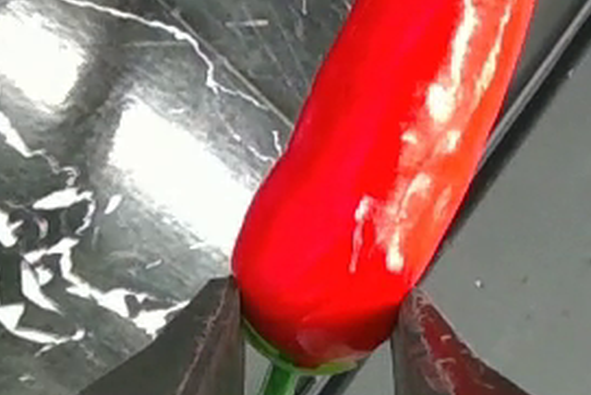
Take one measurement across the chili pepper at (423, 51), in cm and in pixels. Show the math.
Actual span ≈ 2.7 cm
Opposite edges: (346, 23), (506, 81)
Span in the image = √((506 - 346)² + (81 - 23)²) = 170 px
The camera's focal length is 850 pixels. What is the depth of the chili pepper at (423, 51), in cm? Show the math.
Depth = focal length · actual span / span in the image = 850 · 2.7 / 170 = 13.5 cm
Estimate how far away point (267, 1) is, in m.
0.286
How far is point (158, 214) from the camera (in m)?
0.276
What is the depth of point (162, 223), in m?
0.276
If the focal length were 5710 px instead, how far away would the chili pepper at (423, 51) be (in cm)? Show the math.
Depth = focal length · actual span / span in the image = 5710 · 2.7 / 170 = 90.7 cm
